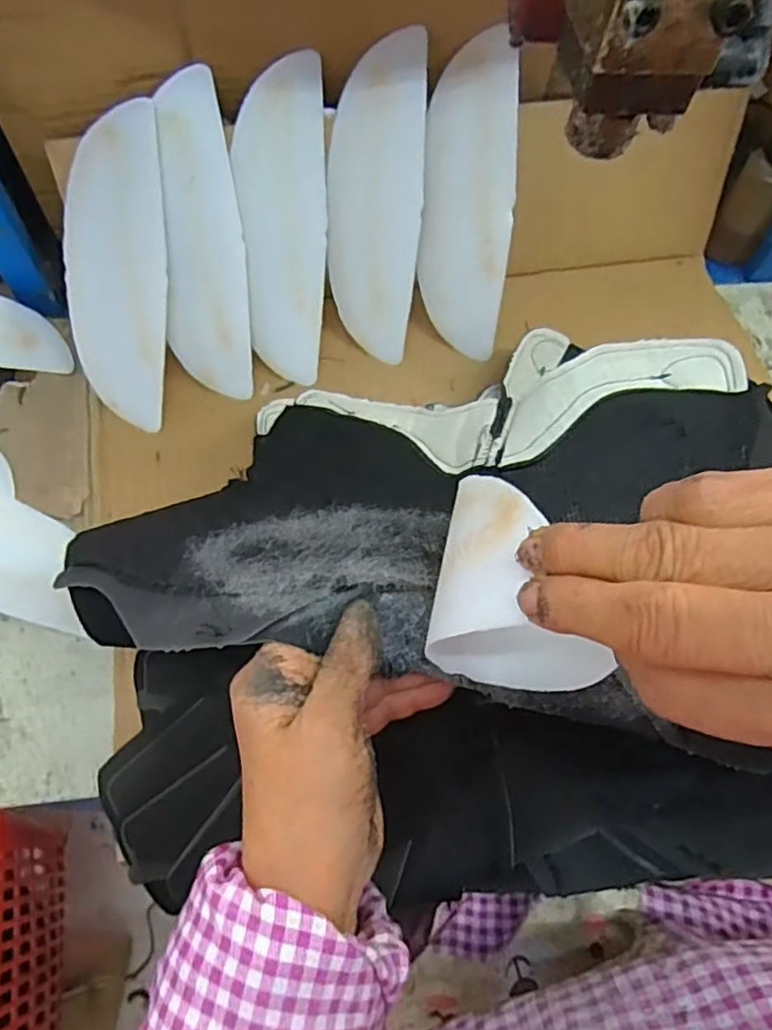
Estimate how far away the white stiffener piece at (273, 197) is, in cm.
47.7
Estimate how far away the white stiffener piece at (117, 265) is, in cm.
46.1
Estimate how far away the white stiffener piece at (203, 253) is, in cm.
46.8
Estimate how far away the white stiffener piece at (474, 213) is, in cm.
48.6
